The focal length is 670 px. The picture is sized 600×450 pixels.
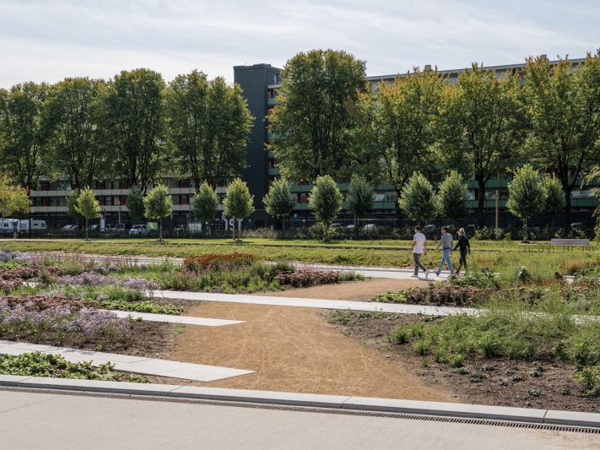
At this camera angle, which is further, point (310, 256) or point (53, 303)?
point (310, 256)

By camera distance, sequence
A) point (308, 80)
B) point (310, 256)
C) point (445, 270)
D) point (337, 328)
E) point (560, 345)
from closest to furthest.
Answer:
point (560, 345) → point (337, 328) → point (445, 270) → point (310, 256) → point (308, 80)

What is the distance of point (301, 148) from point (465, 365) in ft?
189

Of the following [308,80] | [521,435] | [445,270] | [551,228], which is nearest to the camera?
[521,435]

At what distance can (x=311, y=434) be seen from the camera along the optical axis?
271 inches

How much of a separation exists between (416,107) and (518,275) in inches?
1822

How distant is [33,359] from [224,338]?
11.8ft

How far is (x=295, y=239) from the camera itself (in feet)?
175

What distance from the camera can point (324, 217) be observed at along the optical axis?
51.8 metres

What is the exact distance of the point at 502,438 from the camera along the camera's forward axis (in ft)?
22.0

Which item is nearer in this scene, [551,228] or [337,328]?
[337,328]

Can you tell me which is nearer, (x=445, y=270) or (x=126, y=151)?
(x=445, y=270)

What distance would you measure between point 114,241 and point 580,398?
49626 millimetres

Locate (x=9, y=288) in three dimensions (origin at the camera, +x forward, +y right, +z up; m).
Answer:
(19.20, -8.30, -1.81)

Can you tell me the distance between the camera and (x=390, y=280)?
2312 centimetres

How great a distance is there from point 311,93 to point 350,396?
193ft

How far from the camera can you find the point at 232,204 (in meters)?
59.2

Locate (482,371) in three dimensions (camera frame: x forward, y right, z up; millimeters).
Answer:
(9782, 2666, -2148)

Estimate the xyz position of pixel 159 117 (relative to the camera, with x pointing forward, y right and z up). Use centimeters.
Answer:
(7522, -1571, 1202)

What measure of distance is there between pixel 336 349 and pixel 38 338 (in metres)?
5.63

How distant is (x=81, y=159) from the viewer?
7802 cm

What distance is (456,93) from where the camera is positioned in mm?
59484

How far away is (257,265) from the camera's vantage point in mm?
23243
